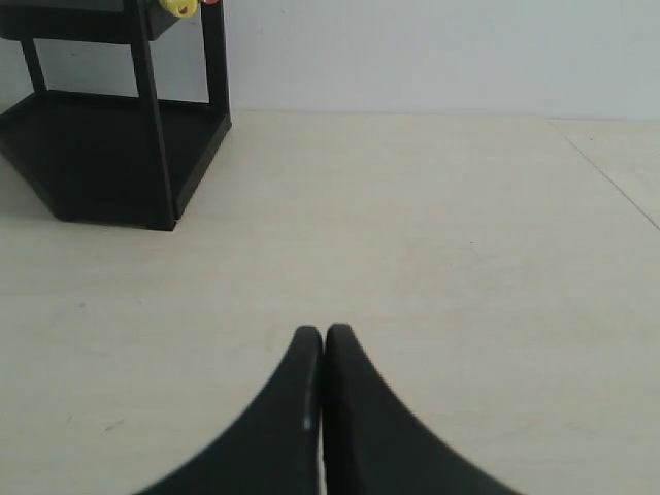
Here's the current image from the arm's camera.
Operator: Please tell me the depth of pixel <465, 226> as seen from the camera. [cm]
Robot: I'd estimate 48.7 centimeters.
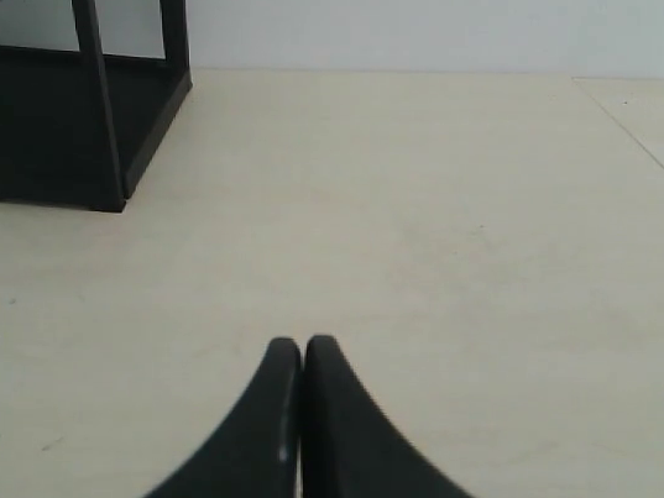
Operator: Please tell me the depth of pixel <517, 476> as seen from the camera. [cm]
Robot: I'd estimate 30.6 centimeters.
